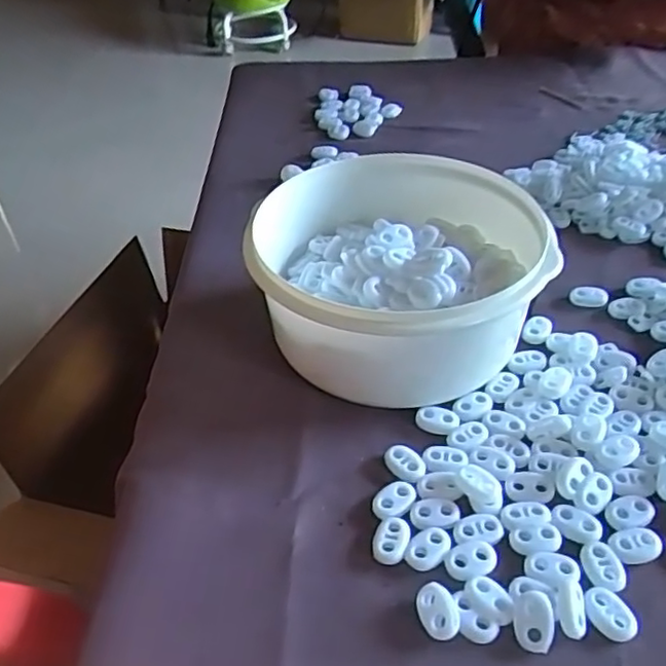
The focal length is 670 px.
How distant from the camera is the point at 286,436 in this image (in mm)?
349

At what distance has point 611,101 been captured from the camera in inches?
24.78

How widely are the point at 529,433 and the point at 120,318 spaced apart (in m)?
0.625

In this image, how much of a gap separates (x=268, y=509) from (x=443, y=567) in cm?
8.5

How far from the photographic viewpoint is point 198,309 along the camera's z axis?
0.426m

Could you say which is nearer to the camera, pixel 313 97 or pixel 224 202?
pixel 224 202

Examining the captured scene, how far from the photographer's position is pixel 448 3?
1970 millimetres

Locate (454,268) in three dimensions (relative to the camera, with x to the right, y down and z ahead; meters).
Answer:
(0.065, -0.034, 0.355)

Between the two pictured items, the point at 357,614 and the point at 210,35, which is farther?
the point at 210,35

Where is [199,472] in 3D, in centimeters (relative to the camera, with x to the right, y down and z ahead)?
(-6.7, 7.0, 33.4)

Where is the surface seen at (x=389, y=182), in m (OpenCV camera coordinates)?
(0.035, -0.094, 0.419)

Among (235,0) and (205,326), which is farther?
(235,0)

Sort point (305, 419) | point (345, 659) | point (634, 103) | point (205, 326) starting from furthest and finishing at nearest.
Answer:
point (634, 103) > point (205, 326) > point (305, 419) > point (345, 659)

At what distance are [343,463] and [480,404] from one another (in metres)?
0.080

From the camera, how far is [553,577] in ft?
0.919

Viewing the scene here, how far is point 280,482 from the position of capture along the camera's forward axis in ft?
1.078

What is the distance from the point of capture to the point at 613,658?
0.853 feet

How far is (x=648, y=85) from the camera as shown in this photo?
2.155 ft

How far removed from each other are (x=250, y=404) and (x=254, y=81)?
0.478m

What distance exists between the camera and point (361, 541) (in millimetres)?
304

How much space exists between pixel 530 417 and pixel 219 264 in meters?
0.232

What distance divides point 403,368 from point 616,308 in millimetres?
160

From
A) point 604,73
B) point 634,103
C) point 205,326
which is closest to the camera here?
point 205,326
